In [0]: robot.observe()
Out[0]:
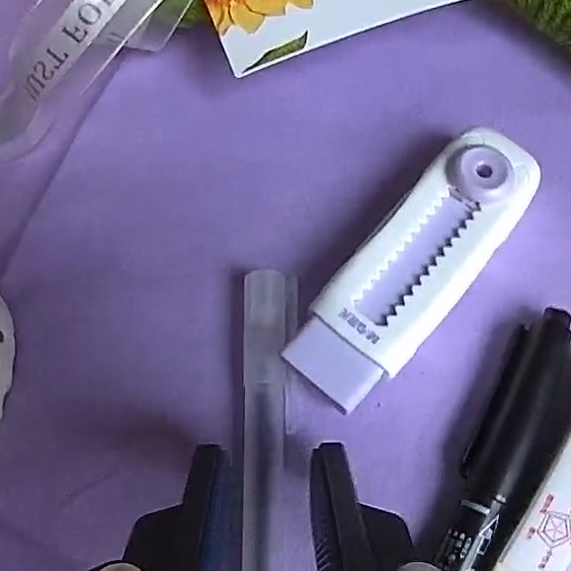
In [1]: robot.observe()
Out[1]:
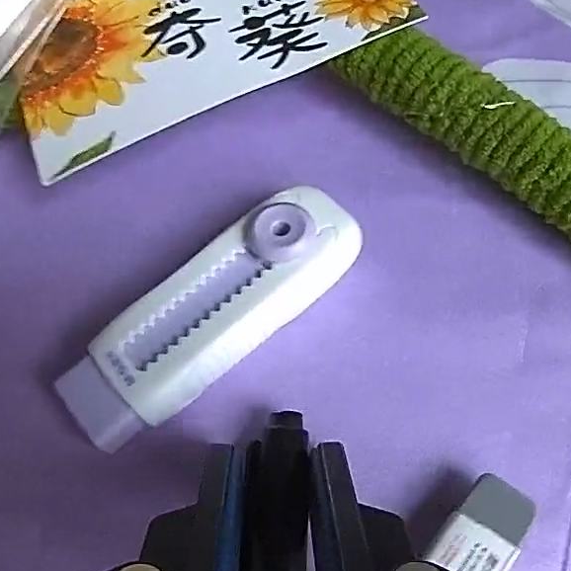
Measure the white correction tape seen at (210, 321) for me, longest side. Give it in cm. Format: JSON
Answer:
{"value_cm": 7.6}
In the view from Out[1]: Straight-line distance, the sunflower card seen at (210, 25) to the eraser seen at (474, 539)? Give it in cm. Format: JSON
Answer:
{"value_cm": 14.0}
